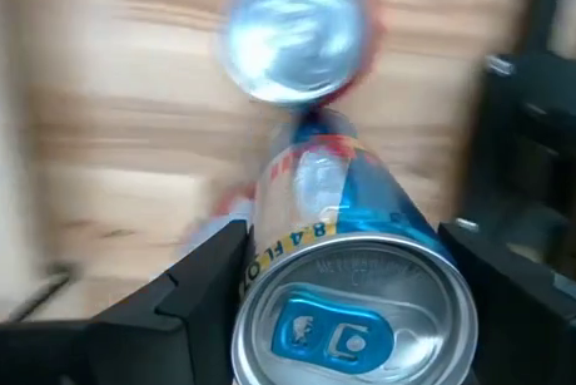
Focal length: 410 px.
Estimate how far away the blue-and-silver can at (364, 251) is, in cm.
8.4
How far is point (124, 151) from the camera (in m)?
0.293
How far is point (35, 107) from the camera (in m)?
0.286
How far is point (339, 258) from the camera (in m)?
0.079
